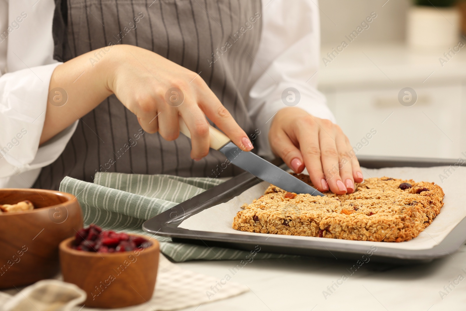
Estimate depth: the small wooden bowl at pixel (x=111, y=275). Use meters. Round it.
Approximately 0.66 m.
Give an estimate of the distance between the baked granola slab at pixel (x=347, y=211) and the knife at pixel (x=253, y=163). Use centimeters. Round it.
Estimated: 18 cm.
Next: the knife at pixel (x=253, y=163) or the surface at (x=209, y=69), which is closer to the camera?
The knife at pixel (x=253, y=163) is nearer the lens.
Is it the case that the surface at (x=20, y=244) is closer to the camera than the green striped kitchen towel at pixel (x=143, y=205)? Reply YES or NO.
YES
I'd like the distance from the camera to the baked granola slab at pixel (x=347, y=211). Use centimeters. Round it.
The baked granola slab at pixel (x=347, y=211) sits about 86 cm away.
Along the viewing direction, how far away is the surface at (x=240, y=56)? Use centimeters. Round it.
I'd say 126 cm.
